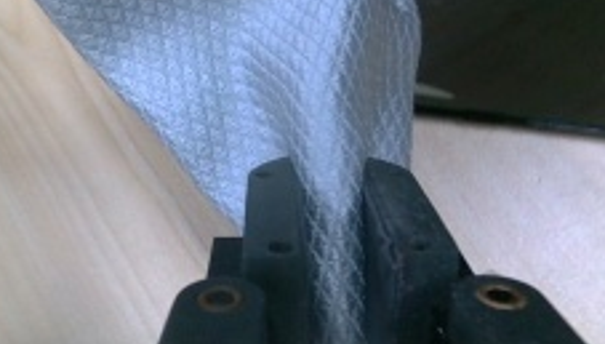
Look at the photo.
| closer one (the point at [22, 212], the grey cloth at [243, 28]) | The grey cloth at [243, 28] |
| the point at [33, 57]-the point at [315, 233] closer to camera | The point at [315, 233] |
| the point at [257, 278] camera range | 7.3 centimeters |
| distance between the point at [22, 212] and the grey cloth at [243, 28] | 13.6 centimeters |
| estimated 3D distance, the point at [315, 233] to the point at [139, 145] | 12.1 centimeters |
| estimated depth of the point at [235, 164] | 10.0 centimeters |
